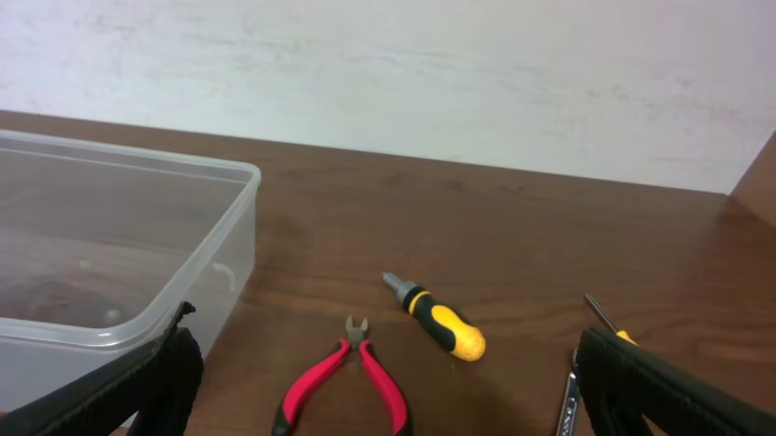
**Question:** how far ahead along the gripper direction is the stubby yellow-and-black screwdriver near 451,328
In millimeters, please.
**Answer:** 160 mm

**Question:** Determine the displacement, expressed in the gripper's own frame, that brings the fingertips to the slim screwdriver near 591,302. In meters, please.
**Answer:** right by 0.197 m; down by 0.160 m; forward by 0.237 m

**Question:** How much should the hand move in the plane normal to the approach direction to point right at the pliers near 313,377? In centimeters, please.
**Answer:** left by 5.0 cm; down by 14.2 cm

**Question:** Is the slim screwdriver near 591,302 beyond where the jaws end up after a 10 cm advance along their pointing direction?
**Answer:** yes

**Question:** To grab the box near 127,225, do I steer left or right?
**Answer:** left

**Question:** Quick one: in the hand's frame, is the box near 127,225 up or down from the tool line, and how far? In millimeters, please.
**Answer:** down by 80 mm

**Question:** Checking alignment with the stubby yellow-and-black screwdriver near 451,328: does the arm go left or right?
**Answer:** right

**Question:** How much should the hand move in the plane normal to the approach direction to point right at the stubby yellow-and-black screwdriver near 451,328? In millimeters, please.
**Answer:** right by 49 mm; down by 127 mm

